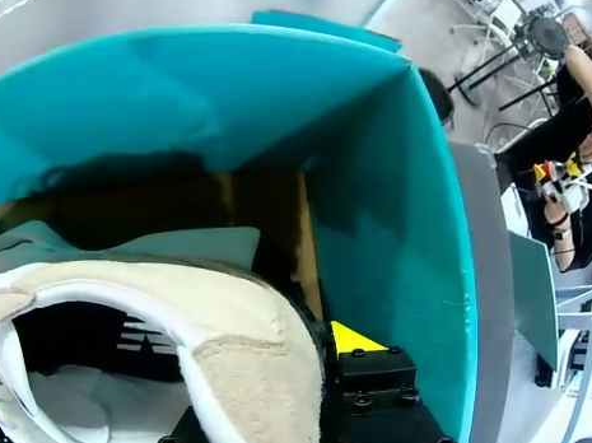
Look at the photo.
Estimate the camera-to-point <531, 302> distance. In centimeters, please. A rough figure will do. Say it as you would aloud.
thirty-nine centimetres
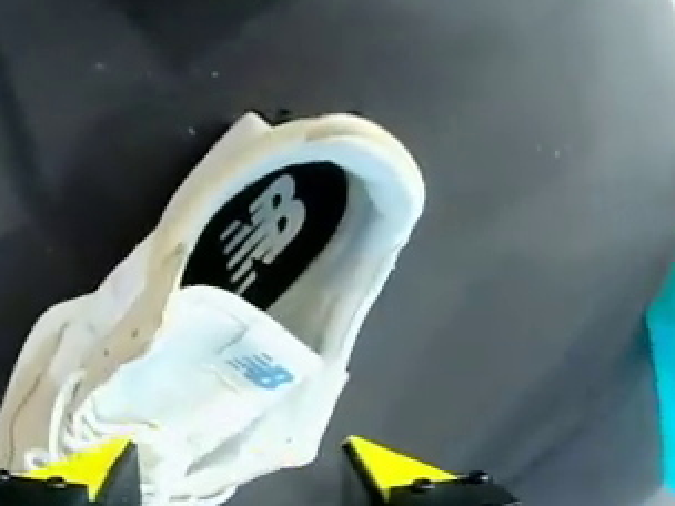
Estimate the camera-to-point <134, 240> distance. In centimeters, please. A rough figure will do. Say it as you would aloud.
twenty-three centimetres
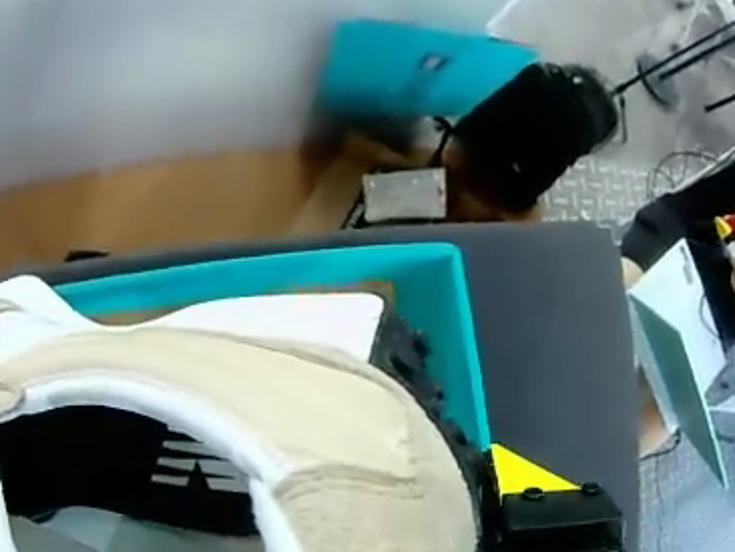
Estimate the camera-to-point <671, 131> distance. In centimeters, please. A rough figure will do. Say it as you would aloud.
one hundred seventy centimetres
